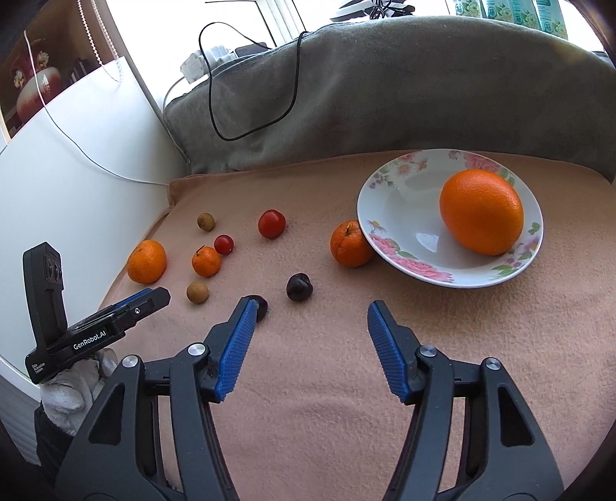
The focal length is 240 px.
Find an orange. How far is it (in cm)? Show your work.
Location: (349, 247)
Edges: (338, 225), (360, 265)
Apparent size = sqrt((360 - 338)^2 + (265 - 225)^2) = 46 px
Actual size ≈ 3.9 cm
Depth = focal length * actual size / apparent size = 240 * 3.9 / 46 = 20.3 cm
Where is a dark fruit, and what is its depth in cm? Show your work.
Location: (298, 286)
Edges: (293, 275), (304, 300)
Apparent size = sqrt((304 - 293)^2 + (300 - 275)^2) = 27 px
Actual size ≈ 2.3 cm
Depth = focal length * actual size / apparent size = 240 * 2.3 / 27 = 20.4 cm
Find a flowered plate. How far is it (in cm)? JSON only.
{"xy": [399, 214], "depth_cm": 21.6}
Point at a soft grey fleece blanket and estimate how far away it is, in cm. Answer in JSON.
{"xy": [407, 82], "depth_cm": 20.1}
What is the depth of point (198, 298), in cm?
23.8
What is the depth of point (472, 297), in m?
0.147
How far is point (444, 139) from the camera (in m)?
0.242
